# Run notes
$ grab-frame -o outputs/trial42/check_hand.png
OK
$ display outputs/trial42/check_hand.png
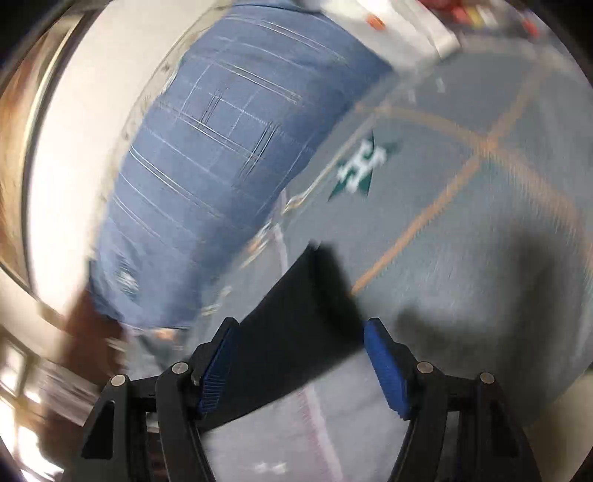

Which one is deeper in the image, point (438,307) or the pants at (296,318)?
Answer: The pants at (296,318)
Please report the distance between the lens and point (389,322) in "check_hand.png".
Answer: Roughly 14.3cm
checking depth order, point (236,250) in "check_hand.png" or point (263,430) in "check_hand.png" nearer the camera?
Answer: Point (263,430) in "check_hand.png"
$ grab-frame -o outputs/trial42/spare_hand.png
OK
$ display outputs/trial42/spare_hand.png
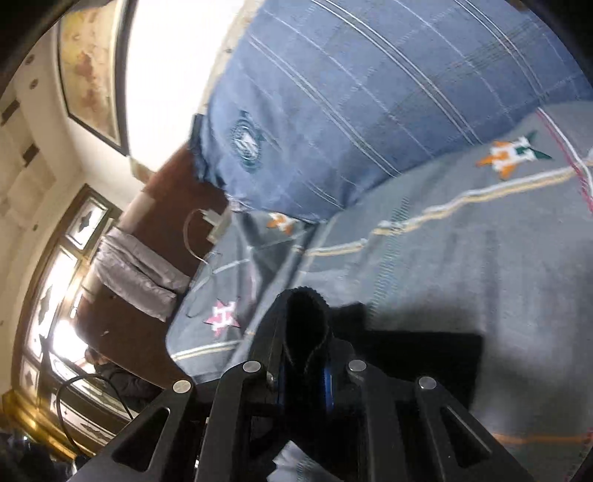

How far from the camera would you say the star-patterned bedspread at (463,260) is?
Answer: Roughly 15.3cm
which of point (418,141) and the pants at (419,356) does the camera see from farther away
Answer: Point (418,141)
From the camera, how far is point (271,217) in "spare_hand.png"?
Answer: Roughly 58.7cm
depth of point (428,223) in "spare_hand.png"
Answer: Roughly 21.1cm
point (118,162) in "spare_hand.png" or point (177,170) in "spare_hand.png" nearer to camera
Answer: Point (177,170) in "spare_hand.png"
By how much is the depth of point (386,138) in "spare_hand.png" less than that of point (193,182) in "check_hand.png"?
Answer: 16.9cm
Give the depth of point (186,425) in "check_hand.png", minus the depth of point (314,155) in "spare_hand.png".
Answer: -36.8cm
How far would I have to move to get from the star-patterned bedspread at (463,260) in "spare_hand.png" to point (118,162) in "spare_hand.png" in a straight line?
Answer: Roughly 201.8cm
